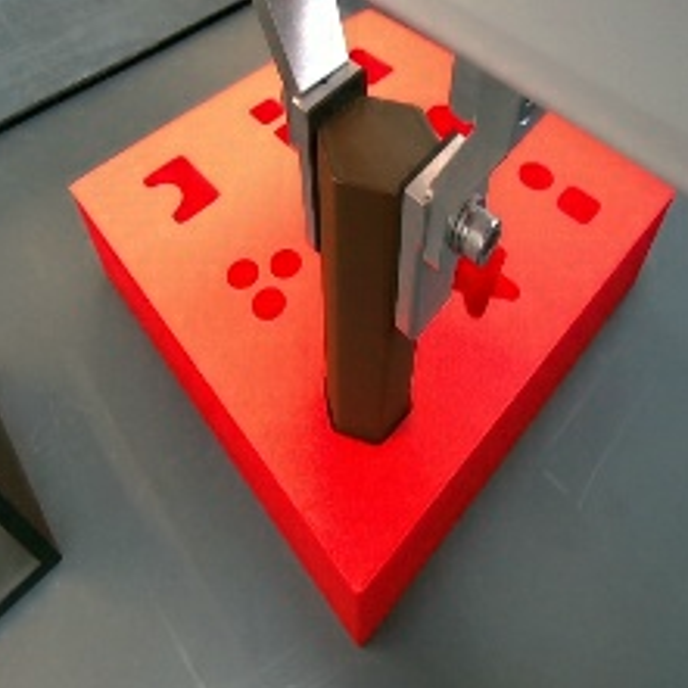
Which is nearer to the camera, would you say: the point at (328, 188) or the point at (163, 175)?
The point at (328, 188).
Checking: how far is the point at (565, 434) from my camera right now? Measure in cm.
About 23.4 cm.
Going by depth from the camera, is the point at (533, 484) the nearer one relative to the point at (356, 480)?
No.
How far is the point at (272, 225) from where the picture was taken? Measure in cm.
About 24.0 cm.
At what distance from the camera does the point at (462, 521) appear? Measure in cm.
About 21.5 cm.
what's the real distance the point at (163, 175) to the point at (328, 188)
Measure in cm.
About 16.5 cm.
How far would I have to move to get from the point at (565, 434) to the point at (533, 484) in a straight line? Measure in cm.
About 2.8 cm.
